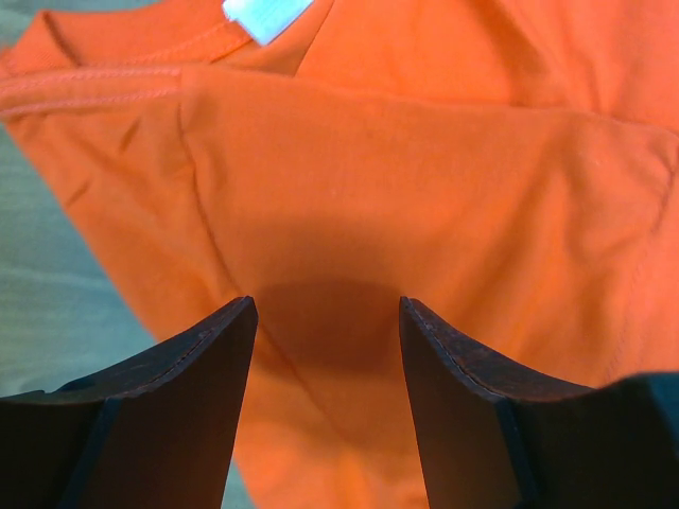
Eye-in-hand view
Out of the spot at (129,237) and the spot at (134,383), closest to the camera is the spot at (134,383).
Out of the spot at (460,48) and the spot at (148,484), closest to the camera is the spot at (148,484).
Out of the spot at (310,476) and the spot at (596,209), closest to the camera is the spot at (596,209).
Measured from the camera, the spot at (355,55) is 15 cm away.
Measured in 3D, the distance from the spot at (460,48) to the spot at (596,209) is 8 cm.
